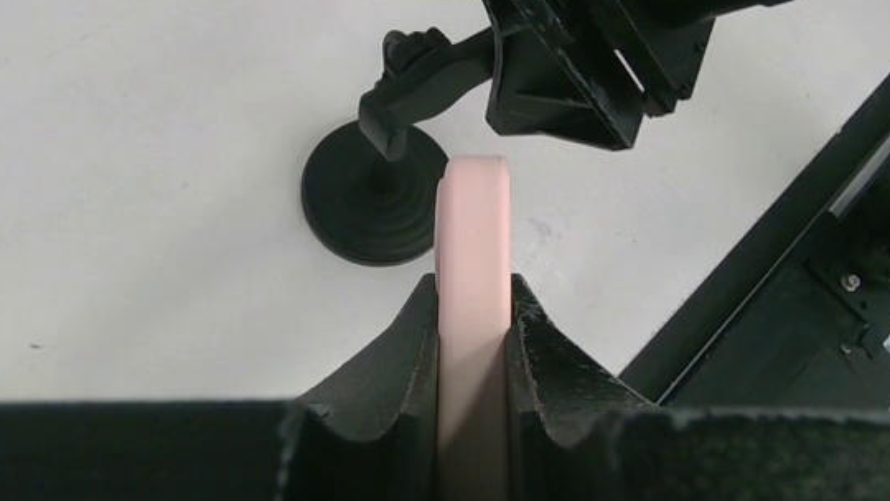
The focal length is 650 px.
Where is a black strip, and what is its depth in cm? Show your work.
Position in the image: (701, 318)
Edge pixels: (778, 198), (810, 226)
Apparent size = sqrt((810 - 778)^2 + (226 - 198)^2) = 43 px
Physical size: about 3.6 cm
Depth = focal length * physical size / apparent size = 650 * 3.6 / 43 = 54.4 cm
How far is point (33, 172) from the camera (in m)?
0.429
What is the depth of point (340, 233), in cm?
44.9
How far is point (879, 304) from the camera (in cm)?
52.4
